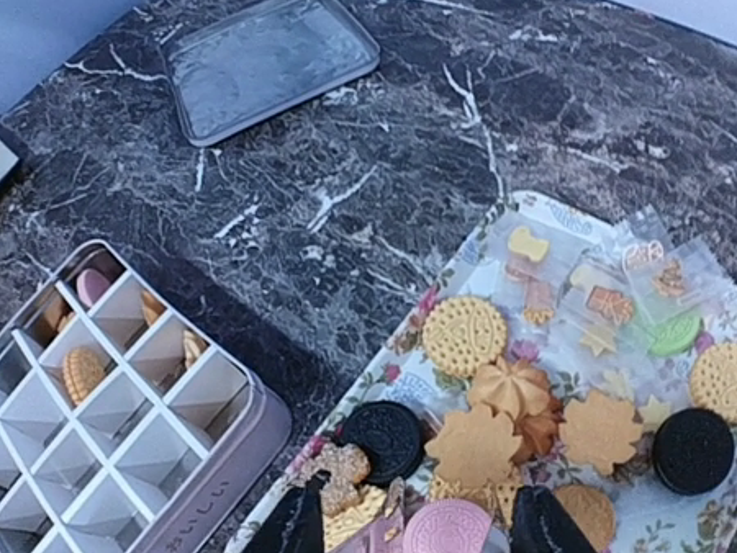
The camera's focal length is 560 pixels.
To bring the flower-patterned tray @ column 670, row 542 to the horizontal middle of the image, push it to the left.
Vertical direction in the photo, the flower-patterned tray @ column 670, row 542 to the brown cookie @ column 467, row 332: up.
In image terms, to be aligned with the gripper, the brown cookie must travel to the left.
